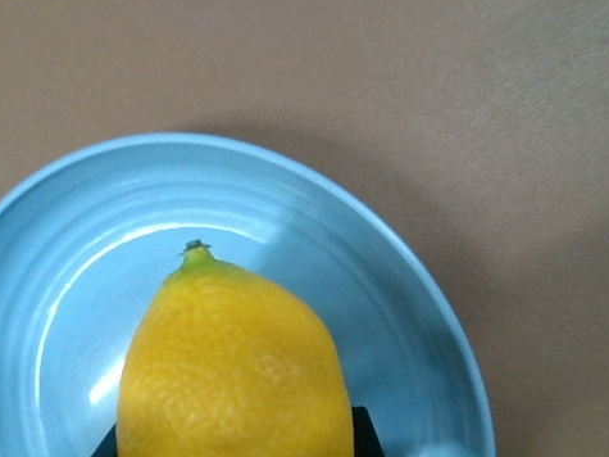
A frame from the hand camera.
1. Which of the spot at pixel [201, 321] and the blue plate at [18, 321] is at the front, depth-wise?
spot at pixel [201, 321]
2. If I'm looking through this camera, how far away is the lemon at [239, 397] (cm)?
10.6
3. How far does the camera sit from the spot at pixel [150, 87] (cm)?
17.4
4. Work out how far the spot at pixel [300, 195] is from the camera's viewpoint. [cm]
15.0
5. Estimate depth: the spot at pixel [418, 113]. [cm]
15.9
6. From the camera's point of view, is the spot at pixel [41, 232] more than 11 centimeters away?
Yes
